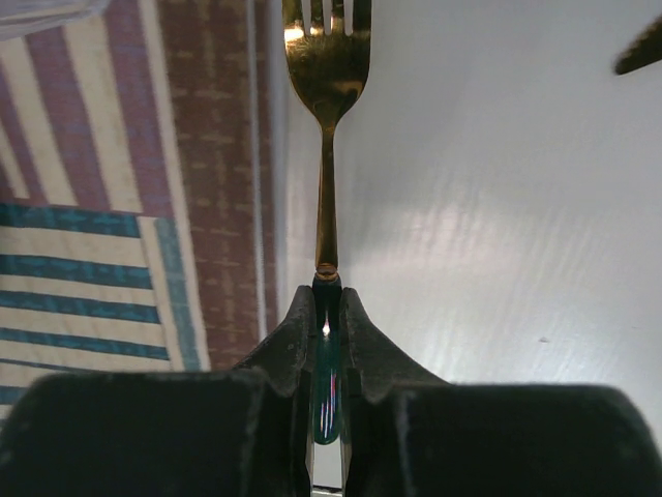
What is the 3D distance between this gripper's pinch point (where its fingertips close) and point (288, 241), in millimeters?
27

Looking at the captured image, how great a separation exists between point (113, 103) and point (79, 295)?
3.71 inches

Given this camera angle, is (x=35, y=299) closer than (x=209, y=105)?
No

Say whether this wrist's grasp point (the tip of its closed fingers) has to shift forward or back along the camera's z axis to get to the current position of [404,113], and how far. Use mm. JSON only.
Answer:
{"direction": "back", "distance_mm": 20}

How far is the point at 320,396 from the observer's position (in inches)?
5.04

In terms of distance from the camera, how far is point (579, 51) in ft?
0.379

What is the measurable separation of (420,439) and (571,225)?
0.442 feet

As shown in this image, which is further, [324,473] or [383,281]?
[324,473]

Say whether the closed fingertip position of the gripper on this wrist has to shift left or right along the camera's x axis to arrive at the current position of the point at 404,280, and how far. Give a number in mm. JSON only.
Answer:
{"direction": "right", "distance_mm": 30}

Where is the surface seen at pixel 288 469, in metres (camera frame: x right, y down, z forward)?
(-0.007, 0.035, 0.063)

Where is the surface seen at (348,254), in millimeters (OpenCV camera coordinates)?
(5, 2, 159)

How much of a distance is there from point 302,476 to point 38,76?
14.5 centimetres

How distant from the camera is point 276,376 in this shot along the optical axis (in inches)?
2.85

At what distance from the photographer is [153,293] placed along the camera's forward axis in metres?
0.177

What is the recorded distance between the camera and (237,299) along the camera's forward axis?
174 mm

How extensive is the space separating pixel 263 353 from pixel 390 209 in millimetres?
80

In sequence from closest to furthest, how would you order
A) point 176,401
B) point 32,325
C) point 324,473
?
1. point 176,401
2. point 32,325
3. point 324,473

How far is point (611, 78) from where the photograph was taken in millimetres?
118

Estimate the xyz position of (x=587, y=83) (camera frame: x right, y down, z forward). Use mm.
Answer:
(76, -49, 120)

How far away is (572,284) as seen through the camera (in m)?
0.158

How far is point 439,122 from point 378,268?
60 millimetres

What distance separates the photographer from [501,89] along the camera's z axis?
0.123 m

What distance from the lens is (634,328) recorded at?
0.167 metres

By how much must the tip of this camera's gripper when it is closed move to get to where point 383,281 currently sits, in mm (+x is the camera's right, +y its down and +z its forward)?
(22, -3, 15)

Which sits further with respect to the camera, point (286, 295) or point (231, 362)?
point (231, 362)

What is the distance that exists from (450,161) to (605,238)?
66 millimetres

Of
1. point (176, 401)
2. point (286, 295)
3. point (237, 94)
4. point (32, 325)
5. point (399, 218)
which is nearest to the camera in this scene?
point (176, 401)
